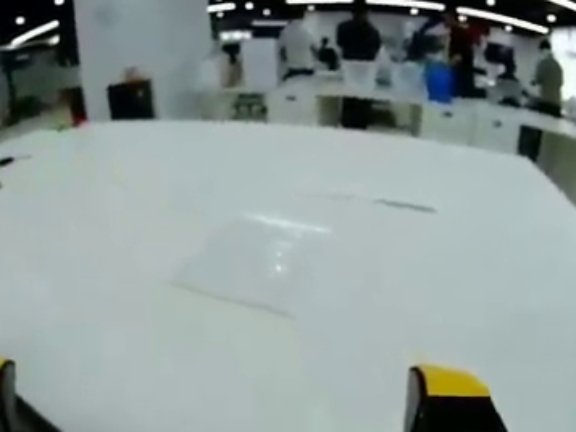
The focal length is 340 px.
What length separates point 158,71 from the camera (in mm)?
2449

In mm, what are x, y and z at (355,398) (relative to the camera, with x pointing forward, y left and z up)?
(270, -68, -160)

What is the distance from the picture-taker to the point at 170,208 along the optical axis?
593 mm

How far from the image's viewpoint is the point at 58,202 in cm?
59.9

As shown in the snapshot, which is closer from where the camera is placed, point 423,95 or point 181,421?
point 181,421

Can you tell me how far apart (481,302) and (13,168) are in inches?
47.51

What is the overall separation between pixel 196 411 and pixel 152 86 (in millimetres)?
2692

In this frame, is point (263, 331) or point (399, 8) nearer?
point (263, 331)

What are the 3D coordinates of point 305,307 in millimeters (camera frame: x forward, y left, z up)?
(381, -23, -103)

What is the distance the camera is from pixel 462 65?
288.6 centimetres

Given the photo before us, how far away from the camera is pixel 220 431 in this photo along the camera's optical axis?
0.232 m

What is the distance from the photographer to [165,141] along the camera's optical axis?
1.047 m

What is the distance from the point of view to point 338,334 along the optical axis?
343mm

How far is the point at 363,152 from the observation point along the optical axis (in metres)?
0.970

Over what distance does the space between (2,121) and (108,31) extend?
2361 millimetres

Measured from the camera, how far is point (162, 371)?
0.916ft

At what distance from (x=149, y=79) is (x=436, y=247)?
2.533 metres

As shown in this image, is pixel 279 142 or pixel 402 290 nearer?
pixel 402 290

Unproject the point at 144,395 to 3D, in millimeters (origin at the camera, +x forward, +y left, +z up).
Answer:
(252, 117, -161)

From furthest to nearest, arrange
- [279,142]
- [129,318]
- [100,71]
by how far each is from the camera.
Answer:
[100,71]
[279,142]
[129,318]

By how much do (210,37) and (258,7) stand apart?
240.4cm

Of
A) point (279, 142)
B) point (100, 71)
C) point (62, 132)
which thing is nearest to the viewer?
point (279, 142)

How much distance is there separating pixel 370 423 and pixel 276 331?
0.141 metres
